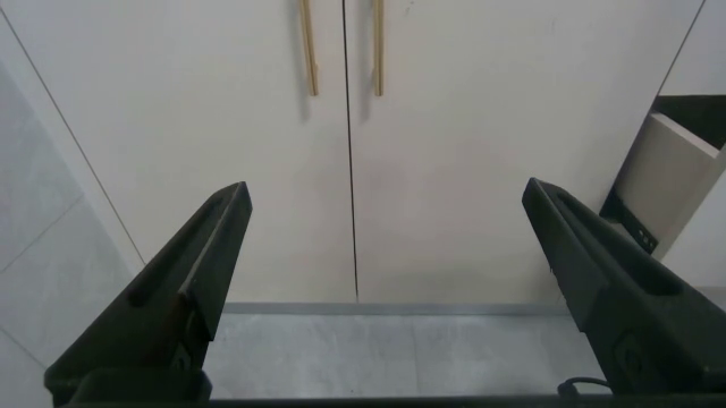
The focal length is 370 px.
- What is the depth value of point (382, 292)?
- 70.6 cm
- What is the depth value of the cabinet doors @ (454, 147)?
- 50.7 cm
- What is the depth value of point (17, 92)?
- 46.7 cm
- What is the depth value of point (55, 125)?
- 49.8 cm
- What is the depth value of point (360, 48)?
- 42.6 cm
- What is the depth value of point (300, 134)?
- 49.8 cm
